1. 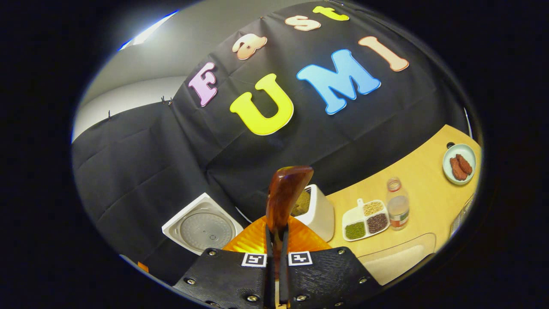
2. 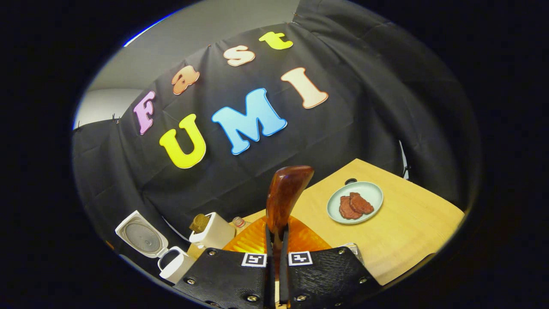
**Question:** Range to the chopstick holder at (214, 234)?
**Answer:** Roughly 43.9 centimeters.

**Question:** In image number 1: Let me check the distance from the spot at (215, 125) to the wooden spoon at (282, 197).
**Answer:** Roughly 85.4 centimeters.

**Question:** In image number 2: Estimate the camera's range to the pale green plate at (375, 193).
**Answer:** Roughly 35.9 centimeters.

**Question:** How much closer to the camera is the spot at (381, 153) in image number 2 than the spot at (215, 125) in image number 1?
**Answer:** 17.0 centimeters.

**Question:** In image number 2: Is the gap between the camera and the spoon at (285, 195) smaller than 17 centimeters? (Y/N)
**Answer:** Y.

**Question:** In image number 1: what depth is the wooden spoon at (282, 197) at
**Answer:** Roughly 9.3 centimeters.

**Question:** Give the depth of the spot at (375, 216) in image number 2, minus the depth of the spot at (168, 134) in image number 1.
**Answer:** -61.7 centimeters.

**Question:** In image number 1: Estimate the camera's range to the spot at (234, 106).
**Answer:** Roughly 71.1 centimeters.

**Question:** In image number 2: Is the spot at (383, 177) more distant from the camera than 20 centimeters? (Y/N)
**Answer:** Y.

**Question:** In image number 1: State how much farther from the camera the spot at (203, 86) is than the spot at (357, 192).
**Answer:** Roughly 21.0 centimeters.

